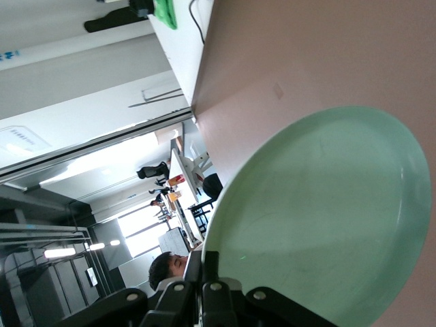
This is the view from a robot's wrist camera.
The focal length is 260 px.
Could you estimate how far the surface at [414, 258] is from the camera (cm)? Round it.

It's about 19 centimeters away.

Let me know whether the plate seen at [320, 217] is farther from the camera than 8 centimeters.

yes

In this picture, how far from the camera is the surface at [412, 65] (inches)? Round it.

Looks like 11 inches.

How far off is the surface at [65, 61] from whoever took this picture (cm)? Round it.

Roughly 225 centimeters.

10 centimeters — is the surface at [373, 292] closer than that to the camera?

no

